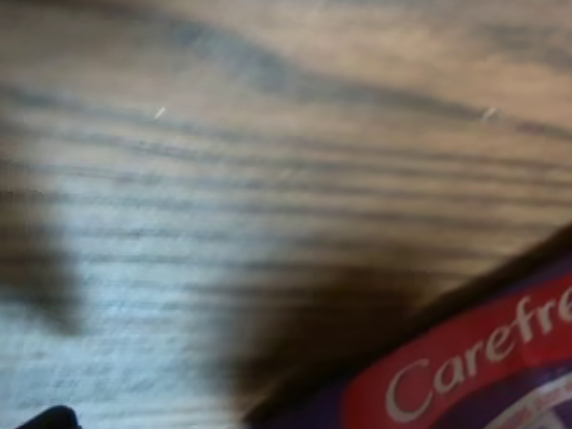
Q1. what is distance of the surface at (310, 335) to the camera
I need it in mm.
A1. Relative to the camera, the surface at (310, 335) sits at a depth of 123 mm.

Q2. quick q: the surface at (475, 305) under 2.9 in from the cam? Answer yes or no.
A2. no

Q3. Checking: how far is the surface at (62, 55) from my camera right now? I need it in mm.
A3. Relative to the camera, the surface at (62, 55) sits at a depth of 83 mm.

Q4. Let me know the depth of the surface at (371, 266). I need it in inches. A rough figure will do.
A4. Measured from the camera, the surface at (371, 266) is 5 in away.

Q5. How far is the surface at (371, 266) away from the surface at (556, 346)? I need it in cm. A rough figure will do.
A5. Taking depth into account, the surface at (371, 266) and the surface at (556, 346) are 4 cm apart.

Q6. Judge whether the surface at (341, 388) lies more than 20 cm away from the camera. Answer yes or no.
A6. no

